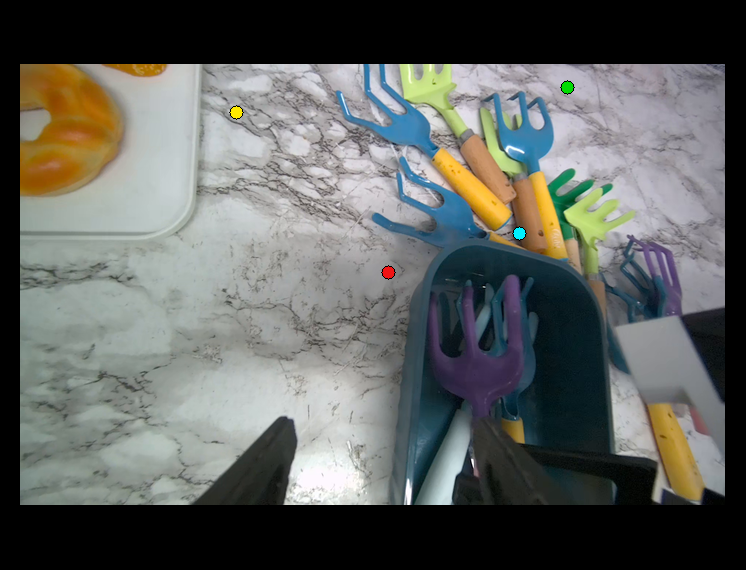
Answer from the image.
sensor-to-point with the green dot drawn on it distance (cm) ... 35.4
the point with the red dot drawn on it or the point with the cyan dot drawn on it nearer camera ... point with the red dot drawn on it
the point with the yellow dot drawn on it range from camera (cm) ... 22.9
